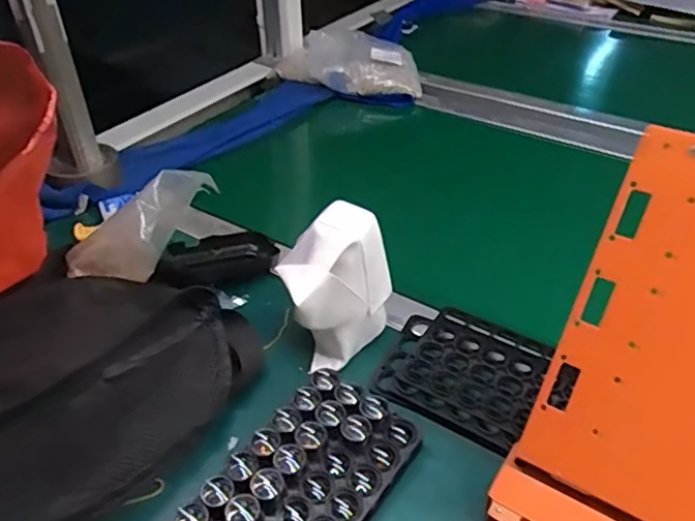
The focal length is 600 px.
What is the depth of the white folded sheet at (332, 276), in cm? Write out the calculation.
Edge pixels: (316, 217), (364, 348)
Actual size ≈ 12.0 cm
Size in the image = sqrt((364 - 316)^2 + (348 - 217)^2) = 140 px
Distance = focal length * actual size / size in the image = 600 * 12.0 / 140 = 51.4 cm
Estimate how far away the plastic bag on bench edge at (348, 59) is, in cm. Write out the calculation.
Edge pixels: (280, 60), (421, 96)
Actual size ≈ 25.0 cm
Size in the image = sqrt((421 - 280)^2 + (96 - 60)^2) = 146 px
Distance = focal length * actual size / size in the image = 600 * 25.0 / 146 = 102.7 cm
